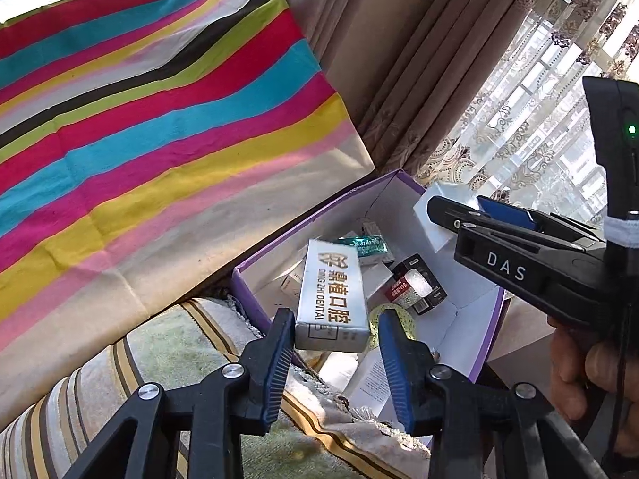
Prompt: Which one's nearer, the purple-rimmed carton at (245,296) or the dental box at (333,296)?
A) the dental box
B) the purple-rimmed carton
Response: A

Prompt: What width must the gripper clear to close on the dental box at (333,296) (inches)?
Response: 1.0 in

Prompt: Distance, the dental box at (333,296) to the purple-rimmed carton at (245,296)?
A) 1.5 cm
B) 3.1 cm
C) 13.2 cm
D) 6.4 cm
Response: C

